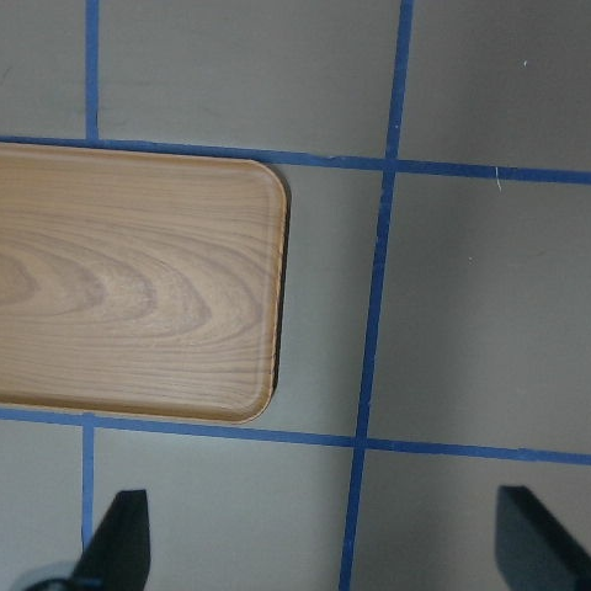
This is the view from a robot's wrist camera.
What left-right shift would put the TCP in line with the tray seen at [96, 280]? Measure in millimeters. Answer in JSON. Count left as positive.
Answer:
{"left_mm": 164}
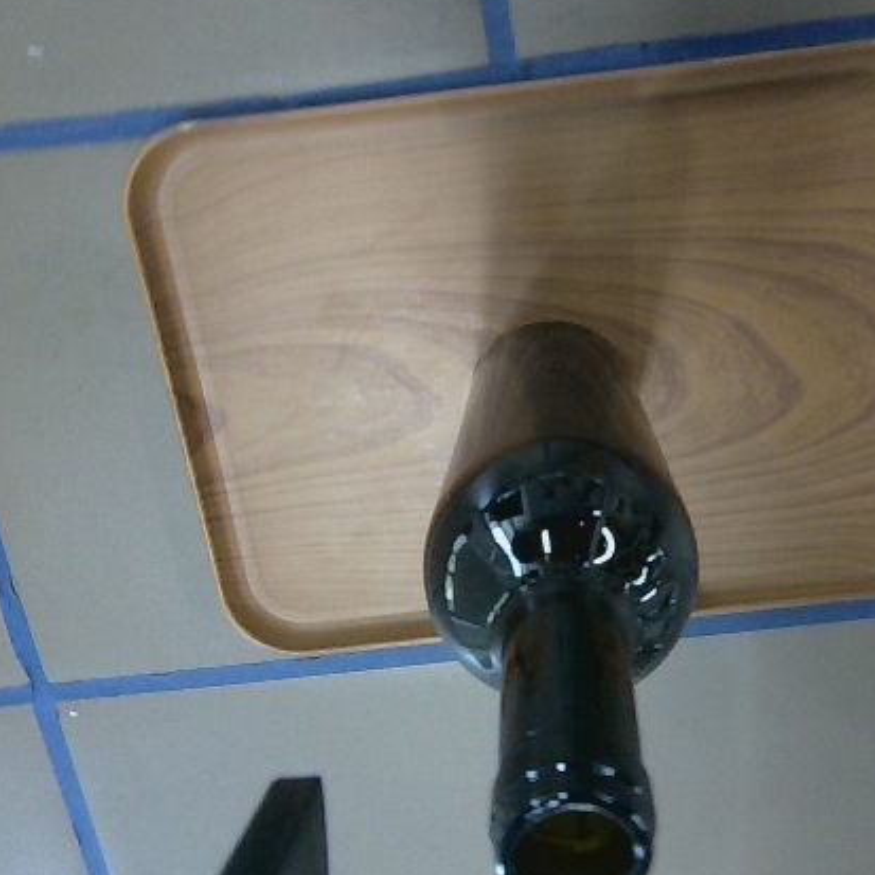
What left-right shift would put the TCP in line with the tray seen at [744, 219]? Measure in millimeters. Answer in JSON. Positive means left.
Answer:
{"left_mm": -65}
